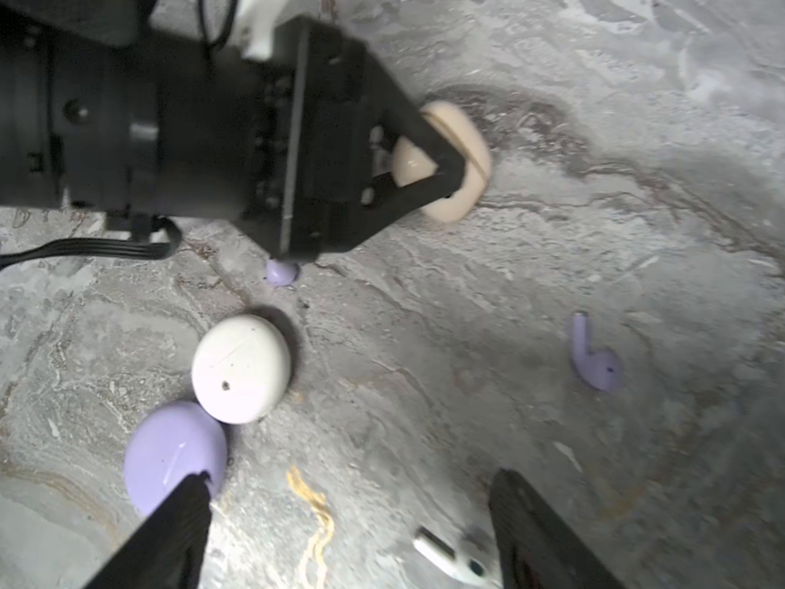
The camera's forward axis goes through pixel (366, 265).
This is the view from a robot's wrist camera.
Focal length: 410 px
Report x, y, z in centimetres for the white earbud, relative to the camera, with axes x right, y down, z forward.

(4.4, 11.9, 17.4)

